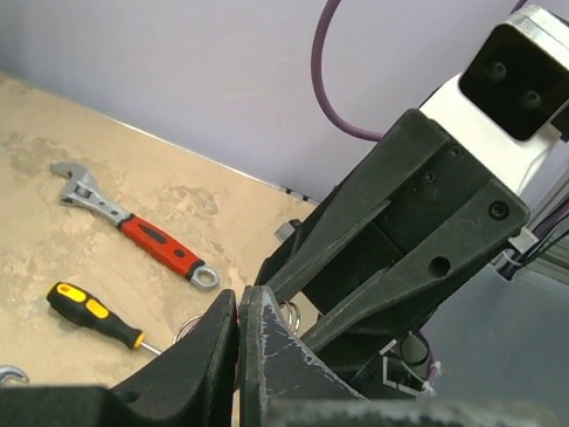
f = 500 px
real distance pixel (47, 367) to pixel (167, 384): 42.6 cm
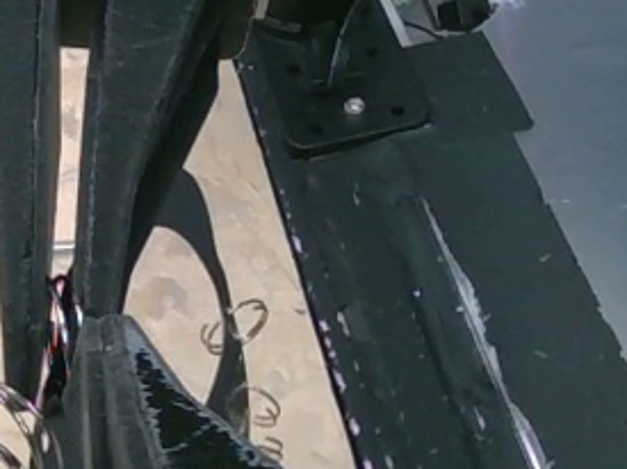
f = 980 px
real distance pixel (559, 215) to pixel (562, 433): 10.1 cm
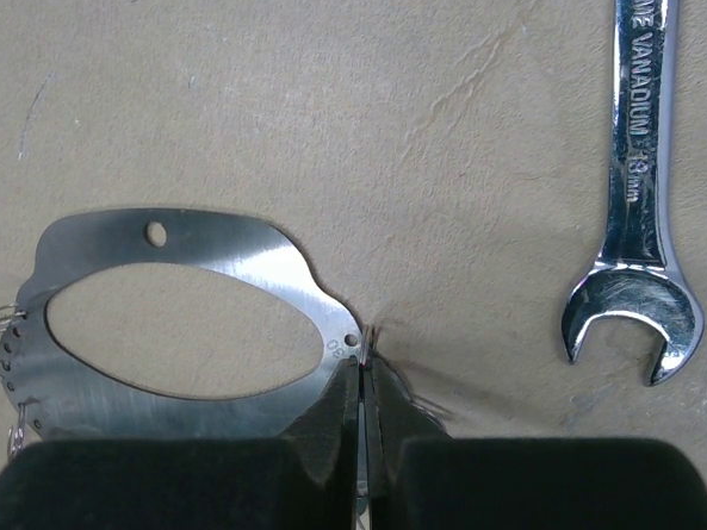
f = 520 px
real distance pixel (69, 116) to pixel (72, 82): 1.1 cm
